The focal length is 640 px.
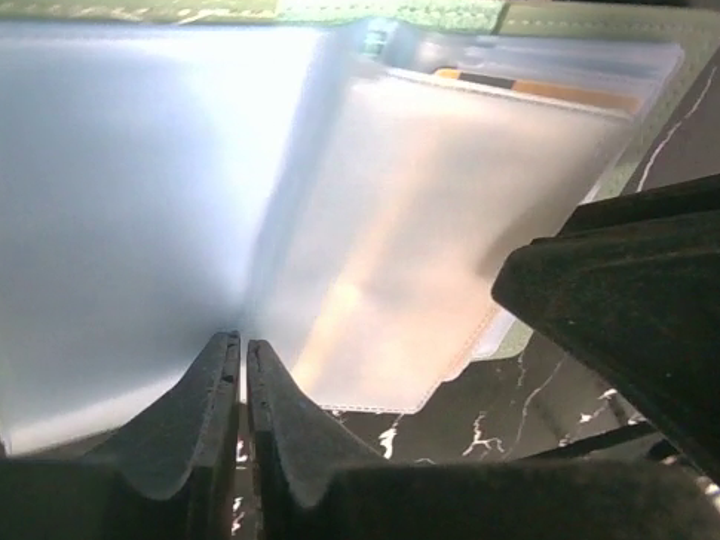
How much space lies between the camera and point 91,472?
0.107ft

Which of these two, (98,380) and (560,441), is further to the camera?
(560,441)

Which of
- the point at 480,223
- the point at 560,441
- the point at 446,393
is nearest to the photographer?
the point at 480,223

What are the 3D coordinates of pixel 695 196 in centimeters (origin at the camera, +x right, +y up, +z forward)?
(5.9, 1.3, 12.7)

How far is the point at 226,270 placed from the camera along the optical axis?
0.130 metres

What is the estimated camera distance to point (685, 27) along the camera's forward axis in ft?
0.471

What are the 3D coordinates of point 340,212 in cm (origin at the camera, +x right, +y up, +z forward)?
(-0.4, 1.2, 13.5)

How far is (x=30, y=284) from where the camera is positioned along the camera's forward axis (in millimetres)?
108

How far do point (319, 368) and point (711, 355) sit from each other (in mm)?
87

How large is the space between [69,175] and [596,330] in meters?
0.097

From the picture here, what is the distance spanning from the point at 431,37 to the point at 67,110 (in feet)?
0.211

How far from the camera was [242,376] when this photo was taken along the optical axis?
14.2 cm

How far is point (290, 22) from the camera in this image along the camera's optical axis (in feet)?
0.338

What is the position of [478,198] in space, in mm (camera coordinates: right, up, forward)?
(25, 16, 146)

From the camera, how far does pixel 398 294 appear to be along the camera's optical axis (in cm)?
15.9

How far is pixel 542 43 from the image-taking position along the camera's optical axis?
129 millimetres

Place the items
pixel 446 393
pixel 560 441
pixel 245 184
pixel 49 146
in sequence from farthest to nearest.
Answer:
pixel 560 441 → pixel 446 393 → pixel 245 184 → pixel 49 146

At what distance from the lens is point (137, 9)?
8.9 centimetres

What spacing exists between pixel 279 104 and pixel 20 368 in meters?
0.073

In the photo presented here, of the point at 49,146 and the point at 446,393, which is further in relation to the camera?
the point at 446,393

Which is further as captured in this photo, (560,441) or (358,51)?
(560,441)

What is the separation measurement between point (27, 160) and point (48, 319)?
0.035 meters

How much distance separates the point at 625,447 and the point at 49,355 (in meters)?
0.293
